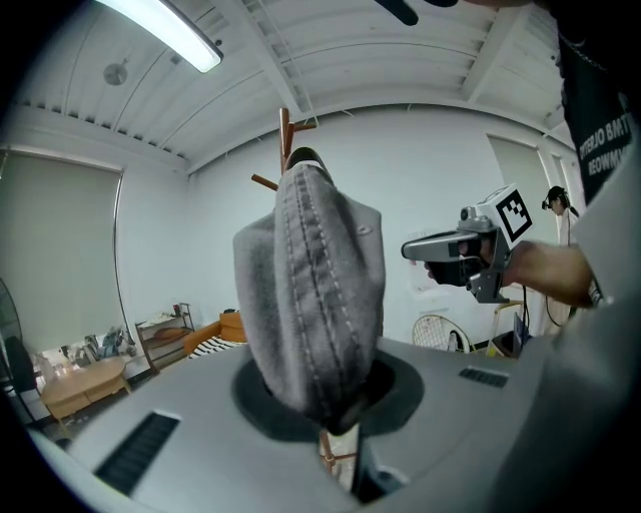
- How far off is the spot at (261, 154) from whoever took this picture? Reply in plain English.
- The spot at (261, 154) has a depth from the camera of 1.57 meters.
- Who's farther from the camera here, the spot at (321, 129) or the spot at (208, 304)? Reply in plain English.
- In this photo, of the spot at (321, 129) and the spot at (208, 304), the more distant one is the spot at (208, 304).
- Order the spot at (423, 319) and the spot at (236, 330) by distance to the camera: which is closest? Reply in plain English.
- Comparing how far the spot at (423, 319) and the spot at (236, 330) are from the camera, the nearer is the spot at (423, 319).
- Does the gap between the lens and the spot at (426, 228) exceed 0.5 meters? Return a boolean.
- true
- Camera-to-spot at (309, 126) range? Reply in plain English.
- In camera coordinates, the spot at (309, 126) has a depth of 0.42 meters.
